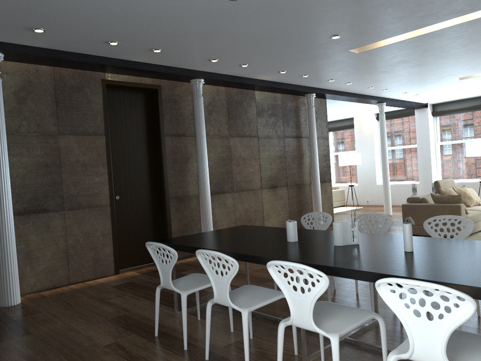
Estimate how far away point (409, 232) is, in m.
2.796
